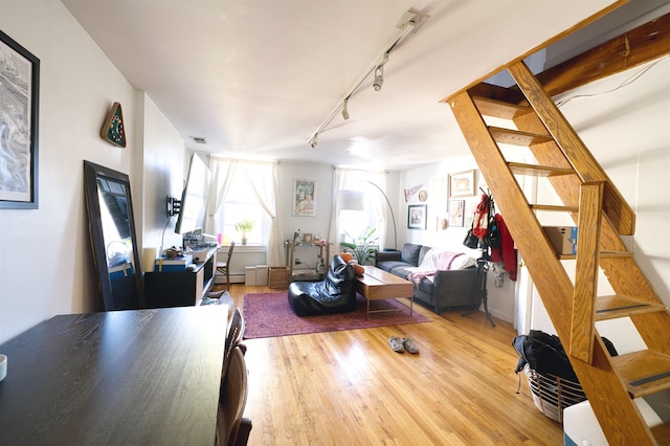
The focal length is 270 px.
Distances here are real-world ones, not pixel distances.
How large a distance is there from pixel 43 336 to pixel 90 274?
67cm

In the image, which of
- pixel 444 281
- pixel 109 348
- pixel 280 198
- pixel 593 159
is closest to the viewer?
pixel 109 348

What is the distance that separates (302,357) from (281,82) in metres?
2.48

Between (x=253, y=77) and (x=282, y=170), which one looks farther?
(x=282, y=170)

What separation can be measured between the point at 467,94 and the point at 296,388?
2.63 metres

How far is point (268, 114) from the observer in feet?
9.59

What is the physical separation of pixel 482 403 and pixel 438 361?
23.2 inches

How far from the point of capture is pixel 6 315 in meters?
1.11

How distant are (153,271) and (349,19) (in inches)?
99.1

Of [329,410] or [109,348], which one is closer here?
[109,348]

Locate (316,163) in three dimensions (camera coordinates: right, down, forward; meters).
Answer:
(-0.39, -1.27, 5.78)

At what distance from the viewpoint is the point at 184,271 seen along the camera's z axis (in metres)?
2.52

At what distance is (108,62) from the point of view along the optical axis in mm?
1917

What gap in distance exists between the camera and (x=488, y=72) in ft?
6.22

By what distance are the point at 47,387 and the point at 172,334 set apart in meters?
0.42

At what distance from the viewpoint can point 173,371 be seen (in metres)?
0.94

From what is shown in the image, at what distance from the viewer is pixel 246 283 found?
522 cm

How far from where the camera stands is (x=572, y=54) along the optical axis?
6.04 feet

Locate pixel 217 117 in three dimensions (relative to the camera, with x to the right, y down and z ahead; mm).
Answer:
(-1349, -1205, 3086)

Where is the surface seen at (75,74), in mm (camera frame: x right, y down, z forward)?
(-1477, -845, 1536)

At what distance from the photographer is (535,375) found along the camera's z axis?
1.92 metres

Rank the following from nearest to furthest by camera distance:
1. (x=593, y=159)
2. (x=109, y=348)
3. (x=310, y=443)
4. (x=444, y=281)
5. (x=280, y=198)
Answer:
(x=109, y=348)
(x=593, y=159)
(x=310, y=443)
(x=444, y=281)
(x=280, y=198)

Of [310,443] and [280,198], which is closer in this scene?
[310,443]
